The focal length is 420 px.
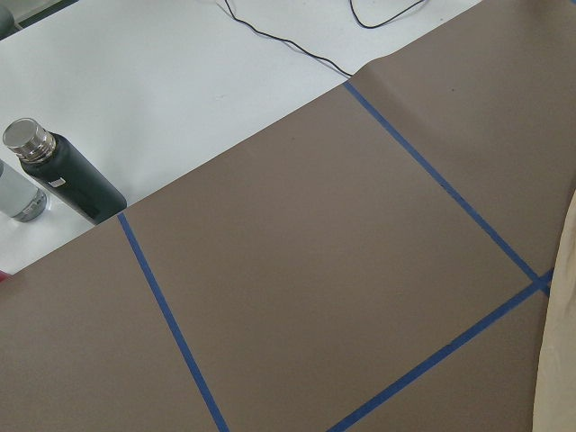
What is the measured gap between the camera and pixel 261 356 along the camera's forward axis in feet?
1.649

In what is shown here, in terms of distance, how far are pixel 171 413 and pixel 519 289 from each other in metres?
0.437

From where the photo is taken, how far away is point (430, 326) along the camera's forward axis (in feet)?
1.620

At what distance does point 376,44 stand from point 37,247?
737 mm

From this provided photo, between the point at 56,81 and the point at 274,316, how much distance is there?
74.3 cm

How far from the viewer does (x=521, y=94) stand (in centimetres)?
61.8

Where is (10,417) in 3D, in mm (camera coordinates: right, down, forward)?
(-340, 243, 508)

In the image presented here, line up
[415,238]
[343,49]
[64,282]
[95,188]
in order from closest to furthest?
[415,238], [64,282], [95,188], [343,49]

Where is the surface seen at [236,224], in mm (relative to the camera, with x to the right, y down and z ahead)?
(-73, 8, 584)

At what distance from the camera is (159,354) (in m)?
0.519

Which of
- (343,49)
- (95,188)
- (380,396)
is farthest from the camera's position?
(343,49)

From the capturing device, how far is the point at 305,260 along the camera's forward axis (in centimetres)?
54.9

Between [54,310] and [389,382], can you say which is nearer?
[389,382]

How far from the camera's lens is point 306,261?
54.8 cm

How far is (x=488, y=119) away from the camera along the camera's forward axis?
1.990ft

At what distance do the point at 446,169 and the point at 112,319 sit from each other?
19.36 inches

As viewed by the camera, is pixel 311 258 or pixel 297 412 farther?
pixel 311 258

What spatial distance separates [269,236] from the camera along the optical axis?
0.569 m

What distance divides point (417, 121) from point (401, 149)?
5.4 centimetres

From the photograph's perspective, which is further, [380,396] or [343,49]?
[343,49]

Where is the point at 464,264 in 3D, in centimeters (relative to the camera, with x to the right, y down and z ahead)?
(21.9, 5.7, 52.0)

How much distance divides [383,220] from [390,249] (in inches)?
1.69

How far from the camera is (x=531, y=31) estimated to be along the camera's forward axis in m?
0.667
